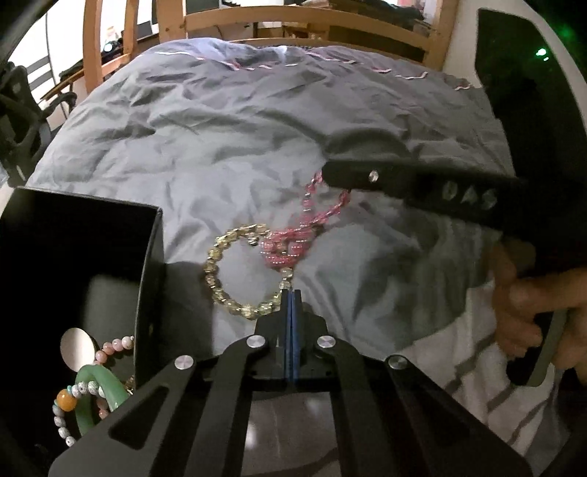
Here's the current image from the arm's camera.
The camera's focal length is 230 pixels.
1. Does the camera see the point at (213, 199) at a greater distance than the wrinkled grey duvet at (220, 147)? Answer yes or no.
no
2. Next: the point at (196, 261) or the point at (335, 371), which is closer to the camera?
the point at (335, 371)
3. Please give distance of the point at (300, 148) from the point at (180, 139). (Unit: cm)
13.0cm
